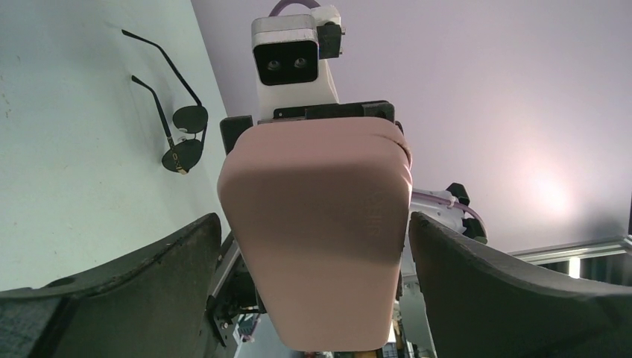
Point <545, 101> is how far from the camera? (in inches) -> 29 in
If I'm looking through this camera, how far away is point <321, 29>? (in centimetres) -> 20 cm
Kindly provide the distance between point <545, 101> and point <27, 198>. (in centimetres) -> 92 cm
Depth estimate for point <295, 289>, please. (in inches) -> 6 in
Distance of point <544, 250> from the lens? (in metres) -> 0.86 m
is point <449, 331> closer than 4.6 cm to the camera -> No
